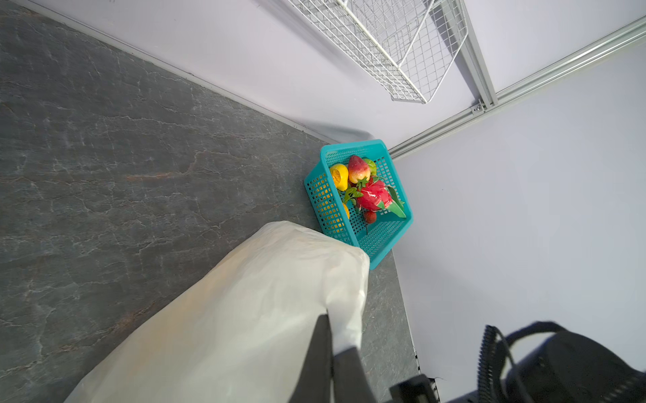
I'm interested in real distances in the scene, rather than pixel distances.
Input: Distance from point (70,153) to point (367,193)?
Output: Approx. 550 millimetres.
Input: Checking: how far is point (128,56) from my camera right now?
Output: Approx. 349 millimetres.
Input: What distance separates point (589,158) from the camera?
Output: Approx. 556 millimetres.
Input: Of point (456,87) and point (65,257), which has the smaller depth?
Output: Point (65,257).
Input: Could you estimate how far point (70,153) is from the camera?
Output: Approx. 272 millimetres.
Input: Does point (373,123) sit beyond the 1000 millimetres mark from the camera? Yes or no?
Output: No.
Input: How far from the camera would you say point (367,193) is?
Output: Approx. 625 millimetres.
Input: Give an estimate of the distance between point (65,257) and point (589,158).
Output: Approx. 990 millimetres.
